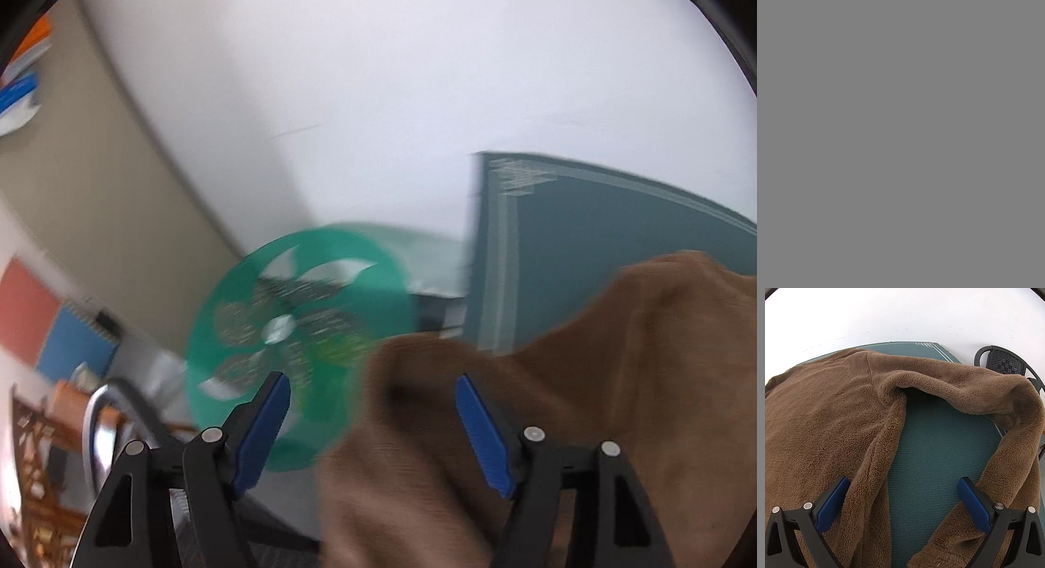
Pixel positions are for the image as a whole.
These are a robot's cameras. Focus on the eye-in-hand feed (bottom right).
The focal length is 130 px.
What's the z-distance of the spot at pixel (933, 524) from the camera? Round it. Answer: About 8 cm.
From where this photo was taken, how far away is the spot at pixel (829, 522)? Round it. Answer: About 6 cm.
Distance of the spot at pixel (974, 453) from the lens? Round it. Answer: About 13 cm.
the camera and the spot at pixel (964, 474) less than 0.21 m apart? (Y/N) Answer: Y.
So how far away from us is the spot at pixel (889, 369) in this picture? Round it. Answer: About 19 cm.
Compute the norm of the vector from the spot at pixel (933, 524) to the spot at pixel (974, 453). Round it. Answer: About 8 cm.
